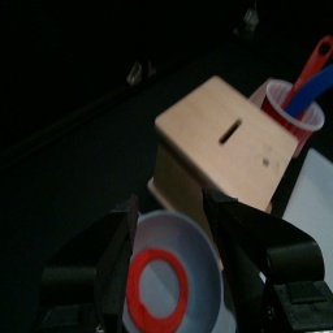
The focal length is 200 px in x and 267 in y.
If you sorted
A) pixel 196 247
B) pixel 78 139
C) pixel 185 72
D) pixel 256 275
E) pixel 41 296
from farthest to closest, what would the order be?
pixel 185 72, pixel 78 139, pixel 196 247, pixel 256 275, pixel 41 296

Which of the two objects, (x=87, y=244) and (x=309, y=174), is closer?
(x=87, y=244)

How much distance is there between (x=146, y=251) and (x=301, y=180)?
0.925ft

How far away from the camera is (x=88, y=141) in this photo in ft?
1.30

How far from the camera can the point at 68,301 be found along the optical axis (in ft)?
0.23

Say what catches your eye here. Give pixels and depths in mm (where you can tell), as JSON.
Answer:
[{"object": "blue-grey bowl", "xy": [196, 260], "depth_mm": 274}, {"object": "wooden box", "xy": [221, 143]}, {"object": "red dough ring", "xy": [133, 283]}]

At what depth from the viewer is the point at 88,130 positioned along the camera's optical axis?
0.41 m

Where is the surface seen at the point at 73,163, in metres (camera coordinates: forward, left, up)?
(0.368, 0.169, 0.005)

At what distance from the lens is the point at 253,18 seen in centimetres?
75.3

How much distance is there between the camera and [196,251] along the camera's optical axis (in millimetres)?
274

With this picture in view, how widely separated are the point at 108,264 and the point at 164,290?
0.20 metres

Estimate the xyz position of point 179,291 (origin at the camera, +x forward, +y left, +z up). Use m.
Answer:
(0.268, -0.016, -0.124)

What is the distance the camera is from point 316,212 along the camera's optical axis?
1.056ft

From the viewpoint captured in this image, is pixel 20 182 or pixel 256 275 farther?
pixel 20 182

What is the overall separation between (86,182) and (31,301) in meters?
0.15

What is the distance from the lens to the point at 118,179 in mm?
363

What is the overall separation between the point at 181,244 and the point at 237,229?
19.9cm

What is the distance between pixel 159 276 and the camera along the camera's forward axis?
0.27m
